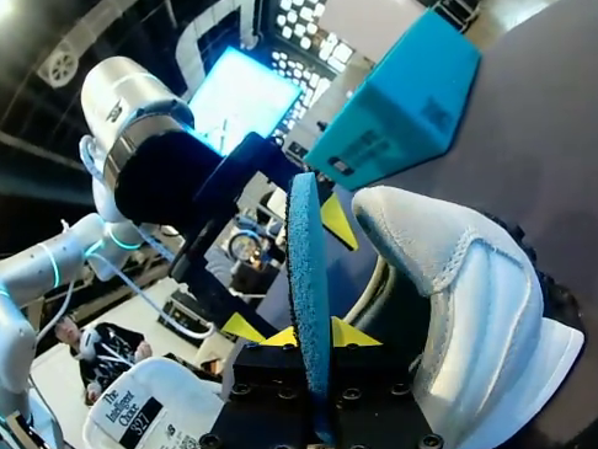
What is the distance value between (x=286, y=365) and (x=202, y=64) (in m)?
6.315

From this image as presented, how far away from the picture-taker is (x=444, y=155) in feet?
0.970

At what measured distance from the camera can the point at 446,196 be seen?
0.813 ft

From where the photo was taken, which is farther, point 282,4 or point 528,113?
point 282,4

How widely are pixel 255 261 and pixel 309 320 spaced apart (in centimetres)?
306.8

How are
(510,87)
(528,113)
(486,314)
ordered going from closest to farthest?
(486,314)
(528,113)
(510,87)

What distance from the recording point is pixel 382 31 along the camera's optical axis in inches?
158.91

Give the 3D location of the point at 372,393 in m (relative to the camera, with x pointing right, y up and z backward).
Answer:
(0.021, -0.051, -0.064)

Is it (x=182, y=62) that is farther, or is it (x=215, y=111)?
(x=182, y=62)

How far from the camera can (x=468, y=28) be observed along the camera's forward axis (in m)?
3.040

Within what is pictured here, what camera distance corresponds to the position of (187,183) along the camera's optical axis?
0.168 m

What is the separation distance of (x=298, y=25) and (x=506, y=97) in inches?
266.32

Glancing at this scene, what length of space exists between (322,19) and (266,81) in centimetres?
485.2

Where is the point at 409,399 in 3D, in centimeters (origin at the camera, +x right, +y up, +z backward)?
(3.1, -5.1, -5.8)

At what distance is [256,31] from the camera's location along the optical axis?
5.386m

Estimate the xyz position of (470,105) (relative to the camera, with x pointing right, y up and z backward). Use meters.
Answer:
(0.250, 0.180, -0.293)

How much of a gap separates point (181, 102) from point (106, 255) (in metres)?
0.490

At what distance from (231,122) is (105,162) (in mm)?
1644

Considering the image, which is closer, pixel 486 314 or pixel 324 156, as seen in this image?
pixel 486 314

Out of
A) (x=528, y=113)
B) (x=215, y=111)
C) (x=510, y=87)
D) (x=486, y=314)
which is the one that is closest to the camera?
(x=486, y=314)

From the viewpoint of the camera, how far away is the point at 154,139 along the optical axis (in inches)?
4.79

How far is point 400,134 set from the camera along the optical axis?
32.3cm

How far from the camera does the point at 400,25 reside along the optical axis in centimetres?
371.0
